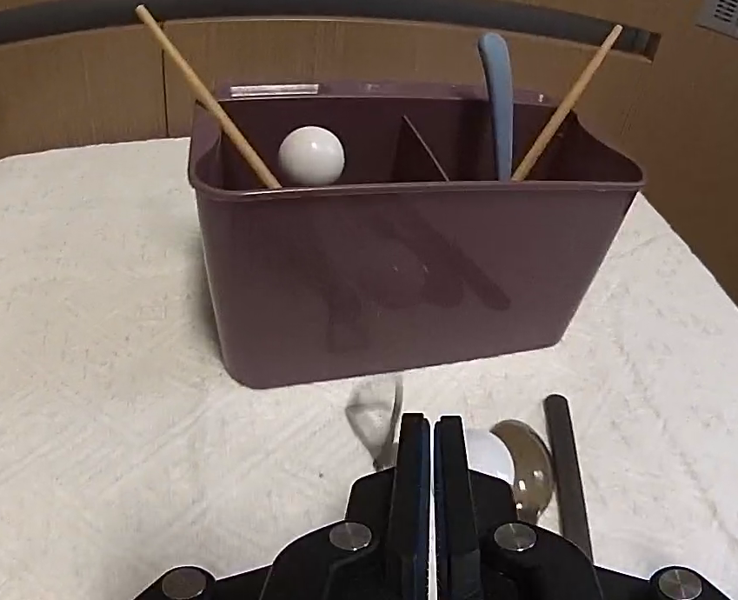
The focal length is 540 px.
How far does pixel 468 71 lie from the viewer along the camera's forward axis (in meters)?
0.418

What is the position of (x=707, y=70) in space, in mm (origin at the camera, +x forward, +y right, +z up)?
(446, 353, 245)

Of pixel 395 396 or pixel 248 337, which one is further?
pixel 395 396

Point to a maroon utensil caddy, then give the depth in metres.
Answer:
[417,265], 0.205 metres

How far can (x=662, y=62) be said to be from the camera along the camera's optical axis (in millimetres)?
434

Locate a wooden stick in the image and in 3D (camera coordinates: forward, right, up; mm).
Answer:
(204, 100), at (206, -70, 82)

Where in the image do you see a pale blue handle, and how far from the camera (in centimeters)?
[497,91], 22.3 centimeters

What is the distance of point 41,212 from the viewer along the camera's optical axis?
0.310 meters

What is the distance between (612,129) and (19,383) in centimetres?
53.8

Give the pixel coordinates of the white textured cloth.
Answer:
[78, 439]

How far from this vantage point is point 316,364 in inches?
9.26

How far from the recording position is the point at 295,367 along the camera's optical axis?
9.16 inches

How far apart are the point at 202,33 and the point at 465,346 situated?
0.983ft

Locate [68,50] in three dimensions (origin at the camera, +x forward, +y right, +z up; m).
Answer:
(0.333, -0.237, 0.188)

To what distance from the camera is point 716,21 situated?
40.5 cm

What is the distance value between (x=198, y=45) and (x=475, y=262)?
289 millimetres

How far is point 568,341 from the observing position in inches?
10.95

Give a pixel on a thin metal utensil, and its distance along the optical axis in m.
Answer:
[378, 417], 0.234 m

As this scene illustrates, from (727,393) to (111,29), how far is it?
1.597ft

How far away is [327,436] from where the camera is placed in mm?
224

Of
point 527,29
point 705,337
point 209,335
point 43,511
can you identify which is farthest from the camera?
point 527,29

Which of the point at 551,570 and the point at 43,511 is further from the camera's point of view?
the point at 43,511
